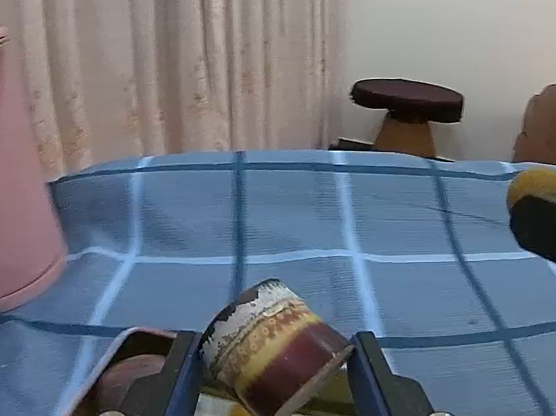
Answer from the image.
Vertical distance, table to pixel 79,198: 3.3 cm
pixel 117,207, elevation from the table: 2.7 cm
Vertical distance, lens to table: 20.9 cm
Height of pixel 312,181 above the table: 4.2 cm
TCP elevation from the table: 11.2 cm
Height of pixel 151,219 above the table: 1.7 cm
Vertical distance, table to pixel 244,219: 1.8 cm
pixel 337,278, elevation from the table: 0.0 cm
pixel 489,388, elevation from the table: 0.0 cm
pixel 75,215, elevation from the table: 1.8 cm
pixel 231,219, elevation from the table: 1.7 cm
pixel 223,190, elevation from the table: 3.8 cm
